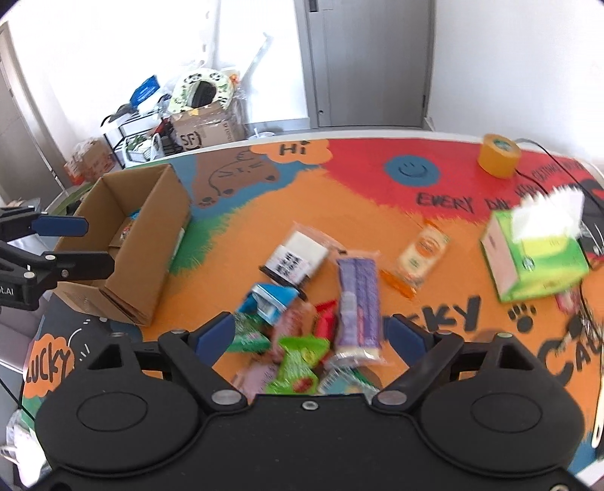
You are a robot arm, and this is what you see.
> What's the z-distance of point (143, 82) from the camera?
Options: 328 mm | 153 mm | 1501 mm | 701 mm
1501 mm
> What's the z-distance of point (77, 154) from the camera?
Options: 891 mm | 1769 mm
1769 mm
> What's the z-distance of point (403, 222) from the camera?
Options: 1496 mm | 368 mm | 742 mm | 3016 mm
368 mm
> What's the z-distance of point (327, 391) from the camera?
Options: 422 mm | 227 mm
227 mm
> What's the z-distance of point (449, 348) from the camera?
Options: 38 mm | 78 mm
78 mm
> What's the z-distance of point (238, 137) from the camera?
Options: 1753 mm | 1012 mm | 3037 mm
1753 mm
